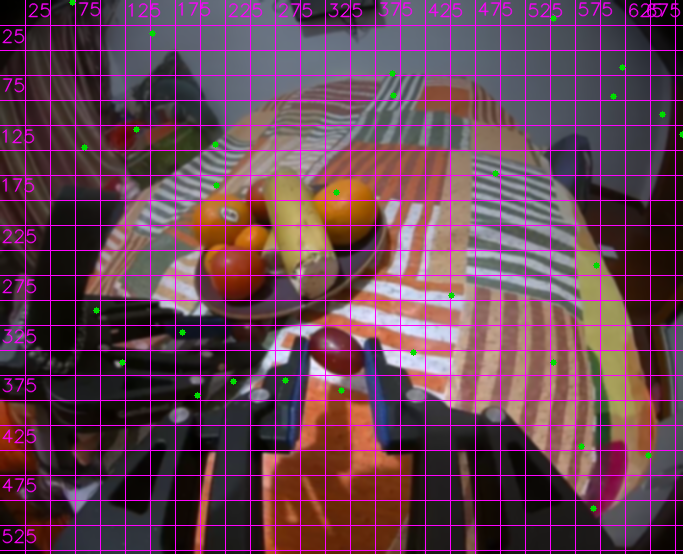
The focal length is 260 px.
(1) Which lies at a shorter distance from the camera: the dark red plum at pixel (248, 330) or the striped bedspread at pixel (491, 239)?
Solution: The dark red plum.
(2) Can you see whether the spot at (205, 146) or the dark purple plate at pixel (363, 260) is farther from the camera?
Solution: The spot at (205, 146).
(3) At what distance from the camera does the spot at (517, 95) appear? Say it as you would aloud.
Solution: Eighty-two centimetres.
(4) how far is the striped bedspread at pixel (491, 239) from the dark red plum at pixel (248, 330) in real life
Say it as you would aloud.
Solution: Twenty-two centimetres.
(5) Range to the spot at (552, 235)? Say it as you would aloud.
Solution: Nineteen centimetres.
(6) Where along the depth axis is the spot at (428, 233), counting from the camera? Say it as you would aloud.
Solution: Twenty-three centimetres.
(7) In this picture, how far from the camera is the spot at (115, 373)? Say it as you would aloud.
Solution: Eight centimetres.
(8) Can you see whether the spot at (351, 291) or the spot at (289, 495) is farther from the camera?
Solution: The spot at (351, 291).
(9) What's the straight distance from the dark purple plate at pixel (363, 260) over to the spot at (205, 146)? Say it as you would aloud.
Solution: One hundred seventy-eight centimetres.
